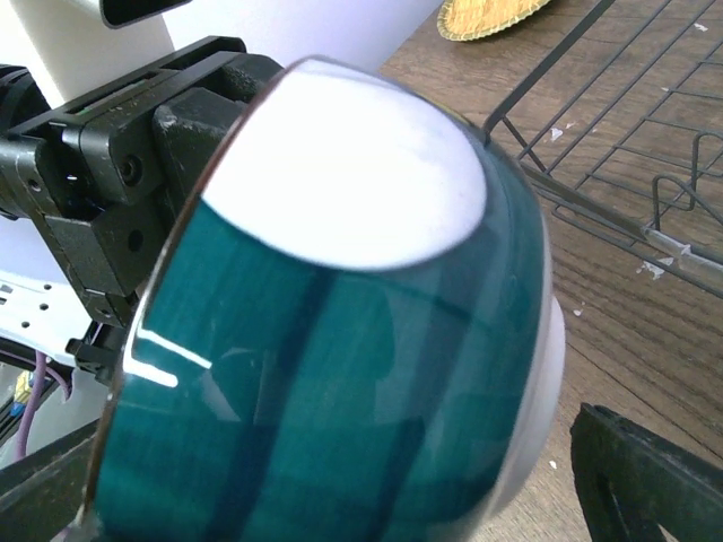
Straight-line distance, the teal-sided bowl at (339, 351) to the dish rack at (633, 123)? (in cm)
40.3 cm

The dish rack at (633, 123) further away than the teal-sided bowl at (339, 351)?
yes

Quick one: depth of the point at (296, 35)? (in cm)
65.0 cm

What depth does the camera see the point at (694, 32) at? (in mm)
371 mm

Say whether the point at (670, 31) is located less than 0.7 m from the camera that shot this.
yes

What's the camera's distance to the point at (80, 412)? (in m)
0.621 m

